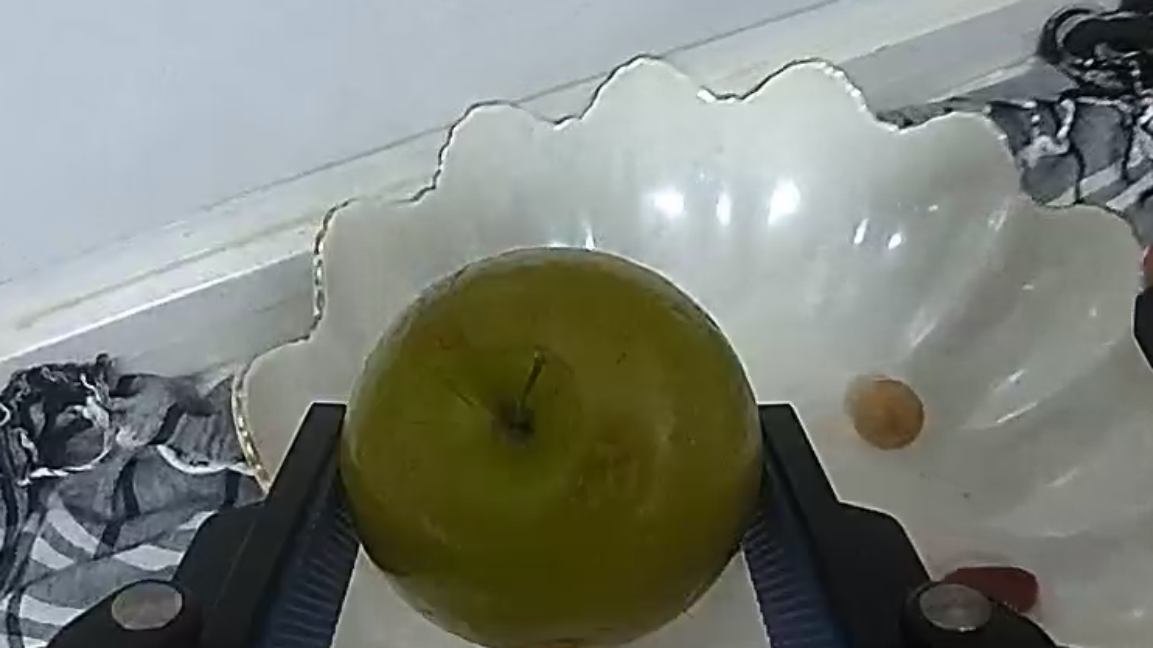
After spinning the image a half circle, would the white scalloped bowl @ (849, 244) lie left or right of centre?
[A] right
[B] left
B
With the camera held level facing south, which way from centre lies the white scalloped bowl @ (849, 244), east or west?
[A] east
[B] west
B
